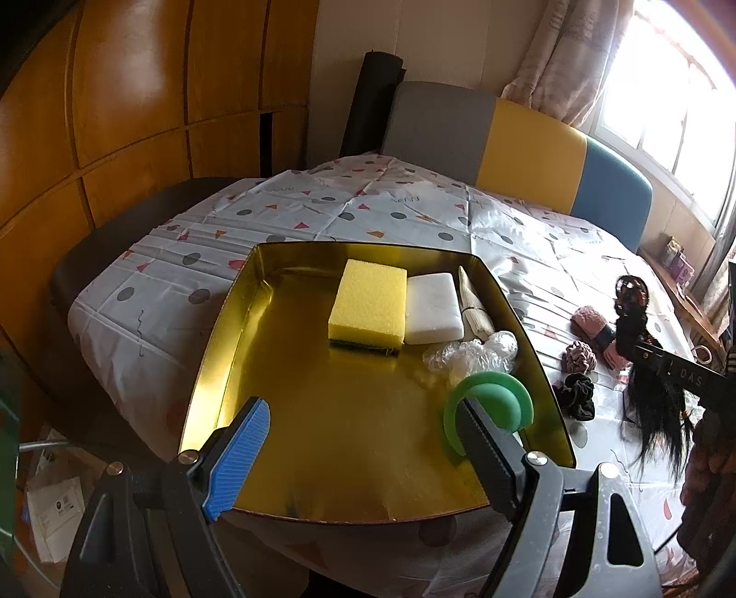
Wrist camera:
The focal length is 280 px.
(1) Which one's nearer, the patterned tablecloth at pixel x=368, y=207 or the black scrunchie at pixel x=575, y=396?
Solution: The black scrunchie
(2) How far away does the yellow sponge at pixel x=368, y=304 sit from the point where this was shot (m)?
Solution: 0.270 metres
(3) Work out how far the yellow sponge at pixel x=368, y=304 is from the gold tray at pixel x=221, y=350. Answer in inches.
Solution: 5.6 inches
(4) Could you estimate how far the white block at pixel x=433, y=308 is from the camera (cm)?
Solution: 27.3 centimetres
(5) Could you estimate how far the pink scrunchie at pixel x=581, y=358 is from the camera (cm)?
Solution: 25.6 centimetres
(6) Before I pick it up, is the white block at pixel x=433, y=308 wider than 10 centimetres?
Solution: No
